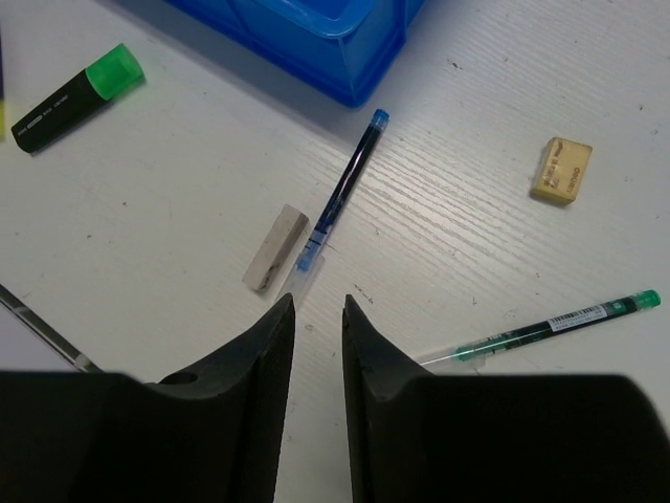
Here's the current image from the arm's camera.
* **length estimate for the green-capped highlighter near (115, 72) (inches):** 4.2
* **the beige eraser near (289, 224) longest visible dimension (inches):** 2.1
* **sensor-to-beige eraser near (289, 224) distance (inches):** 9.6
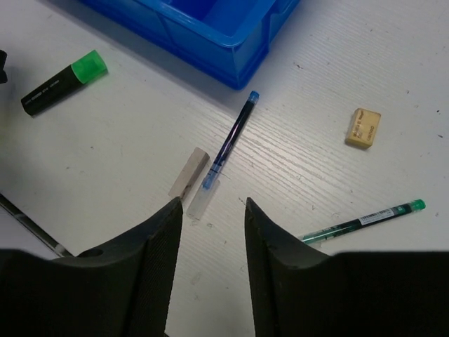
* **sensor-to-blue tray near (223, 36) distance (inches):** 8.3
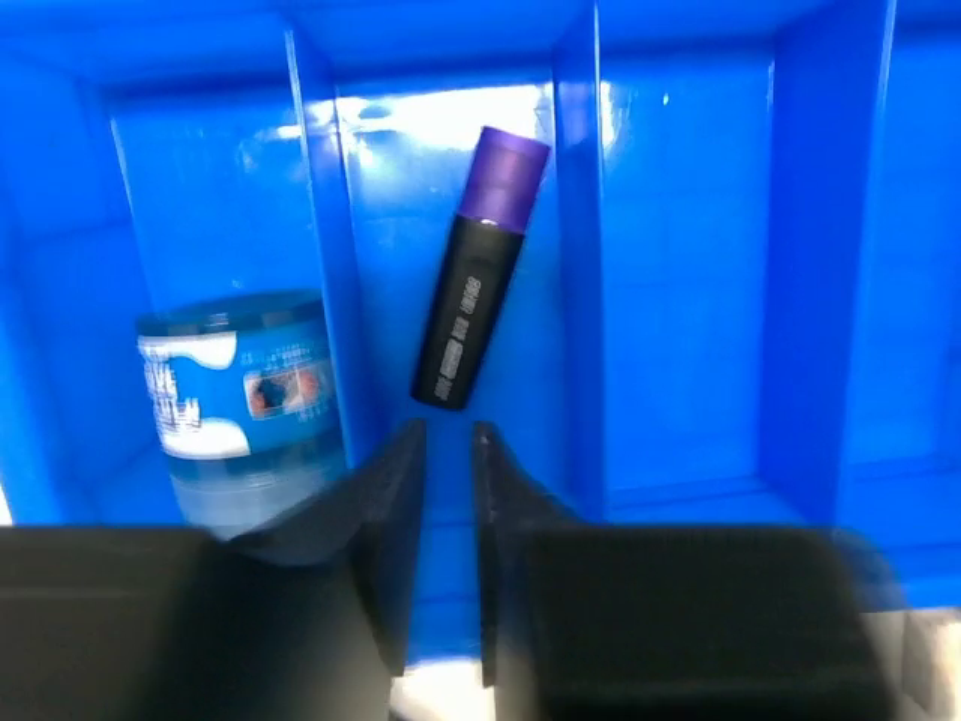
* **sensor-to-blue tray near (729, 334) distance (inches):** 9.5
